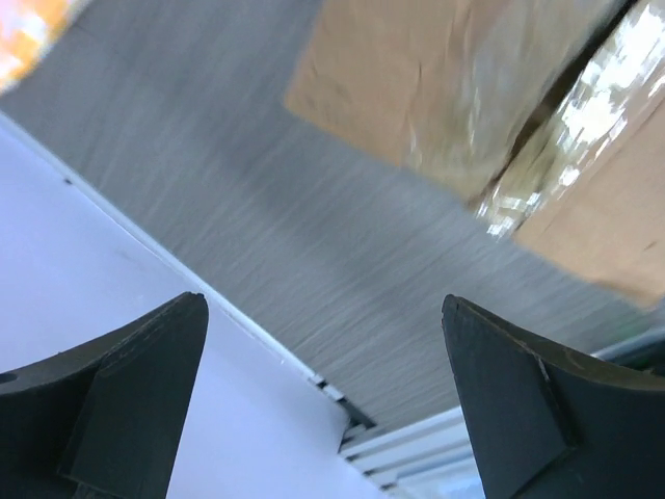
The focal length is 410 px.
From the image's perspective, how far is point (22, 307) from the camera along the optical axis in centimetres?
32.3

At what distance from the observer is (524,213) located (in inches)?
5.98

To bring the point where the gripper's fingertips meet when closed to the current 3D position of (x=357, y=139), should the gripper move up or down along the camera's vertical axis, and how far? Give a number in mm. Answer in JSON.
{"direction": "up", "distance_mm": 61}

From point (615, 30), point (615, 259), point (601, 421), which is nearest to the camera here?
point (601, 421)

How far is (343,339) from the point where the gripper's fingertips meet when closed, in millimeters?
227

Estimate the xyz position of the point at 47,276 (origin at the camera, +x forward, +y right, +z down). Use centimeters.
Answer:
(34.6, -24.6, 2.1)

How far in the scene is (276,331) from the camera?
386 mm

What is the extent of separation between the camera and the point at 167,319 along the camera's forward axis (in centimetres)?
11.3

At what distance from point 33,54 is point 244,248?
8.07 inches

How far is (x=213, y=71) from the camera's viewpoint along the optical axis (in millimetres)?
267

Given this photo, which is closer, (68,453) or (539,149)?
(68,453)

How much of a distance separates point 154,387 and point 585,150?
152 millimetres

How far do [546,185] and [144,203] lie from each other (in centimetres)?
31.0

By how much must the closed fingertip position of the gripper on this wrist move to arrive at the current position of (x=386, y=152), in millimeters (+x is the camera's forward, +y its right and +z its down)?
(5, 23, -56)

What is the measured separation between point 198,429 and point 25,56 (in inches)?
12.89

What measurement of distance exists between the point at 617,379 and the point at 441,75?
10.5 centimetres

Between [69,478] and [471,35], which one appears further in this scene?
[471,35]

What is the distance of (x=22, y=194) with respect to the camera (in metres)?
0.365

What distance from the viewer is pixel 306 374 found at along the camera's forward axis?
0.432 metres

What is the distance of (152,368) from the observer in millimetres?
102

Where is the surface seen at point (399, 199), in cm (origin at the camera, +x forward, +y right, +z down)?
(28.0, 4.5, -3.6)

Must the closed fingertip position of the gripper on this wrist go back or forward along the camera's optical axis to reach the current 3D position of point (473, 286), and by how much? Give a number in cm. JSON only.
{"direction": "forward", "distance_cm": 15.2}

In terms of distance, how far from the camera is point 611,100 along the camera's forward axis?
0.425ft

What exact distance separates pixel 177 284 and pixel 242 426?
6.08 inches

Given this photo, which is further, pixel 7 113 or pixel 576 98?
pixel 7 113

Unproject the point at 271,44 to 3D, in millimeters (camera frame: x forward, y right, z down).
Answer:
(248, -38, -127)

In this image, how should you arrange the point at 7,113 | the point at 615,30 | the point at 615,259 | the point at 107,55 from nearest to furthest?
the point at 615,30, the point at 615,259, the point at 107,55, the point at 7,113
